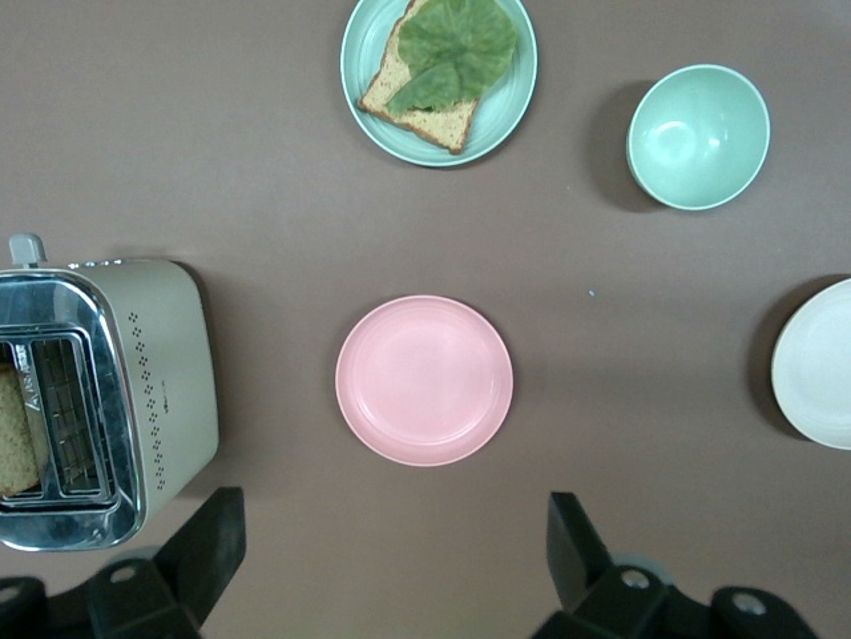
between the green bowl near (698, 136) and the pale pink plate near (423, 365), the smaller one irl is the green bowl.
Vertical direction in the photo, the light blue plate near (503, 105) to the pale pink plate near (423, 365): down.
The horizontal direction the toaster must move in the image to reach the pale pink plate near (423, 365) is right.
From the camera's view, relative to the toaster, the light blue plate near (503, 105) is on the right.
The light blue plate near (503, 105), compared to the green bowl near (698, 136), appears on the left side in the image.
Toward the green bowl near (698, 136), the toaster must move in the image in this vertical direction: up.
